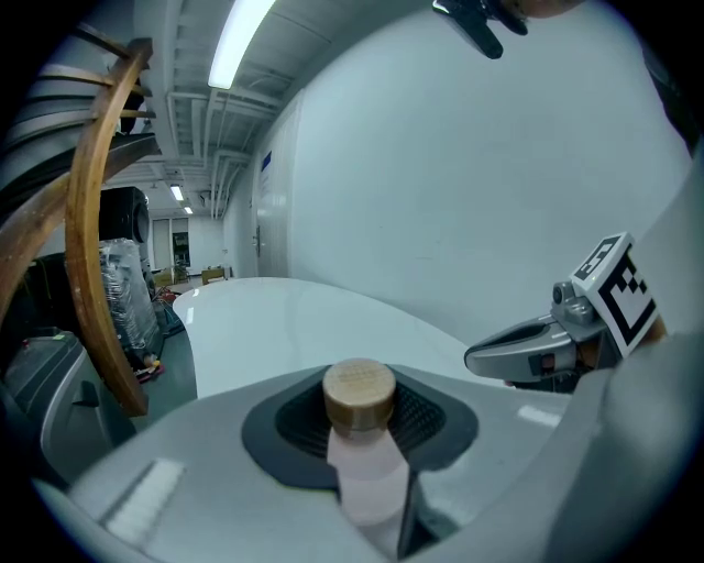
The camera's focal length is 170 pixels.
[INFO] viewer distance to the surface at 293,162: 85.0 cm
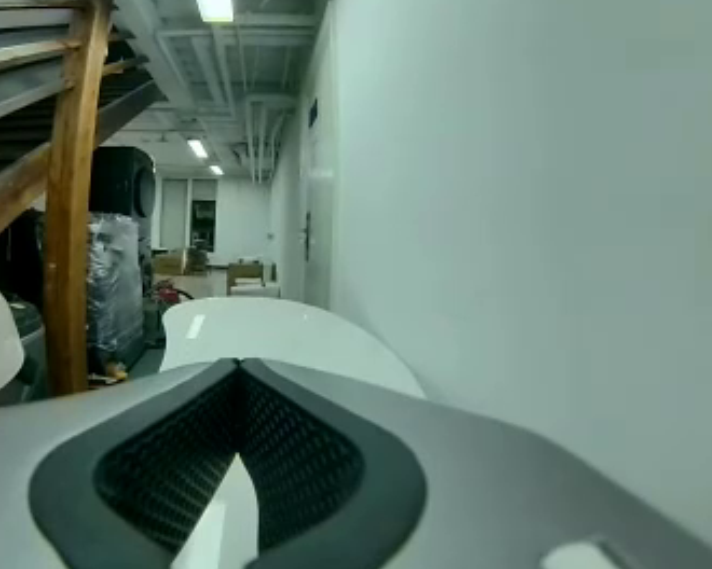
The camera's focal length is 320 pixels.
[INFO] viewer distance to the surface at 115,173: 192.9 cm
